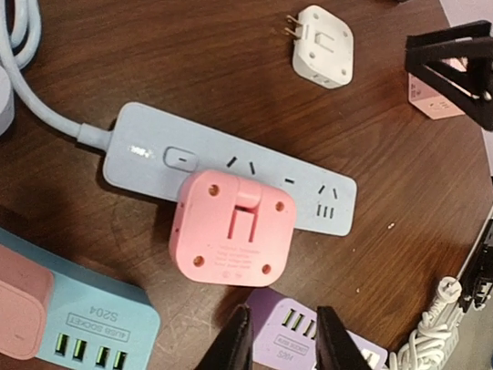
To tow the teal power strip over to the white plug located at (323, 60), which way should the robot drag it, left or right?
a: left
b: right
b: right

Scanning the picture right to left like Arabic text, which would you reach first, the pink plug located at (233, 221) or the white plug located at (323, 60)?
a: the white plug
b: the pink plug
a: the white plug

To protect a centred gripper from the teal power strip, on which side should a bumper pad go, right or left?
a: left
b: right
a: left

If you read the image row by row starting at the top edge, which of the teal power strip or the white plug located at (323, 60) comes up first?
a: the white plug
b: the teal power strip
a: the white plug

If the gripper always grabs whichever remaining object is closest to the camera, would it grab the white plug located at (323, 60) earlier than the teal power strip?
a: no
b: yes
a: no

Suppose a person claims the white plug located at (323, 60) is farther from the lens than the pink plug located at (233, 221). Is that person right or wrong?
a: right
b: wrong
a: right

